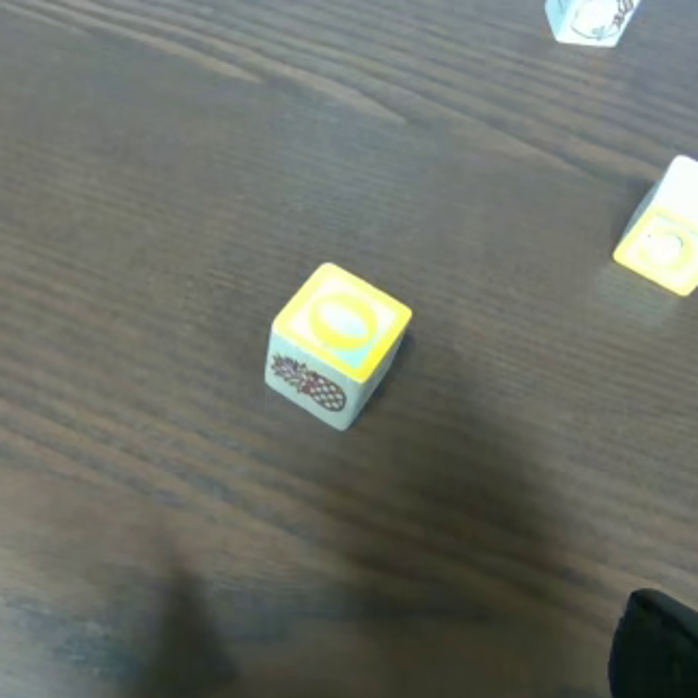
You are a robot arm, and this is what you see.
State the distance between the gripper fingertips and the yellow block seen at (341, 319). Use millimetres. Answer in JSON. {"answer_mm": 110}
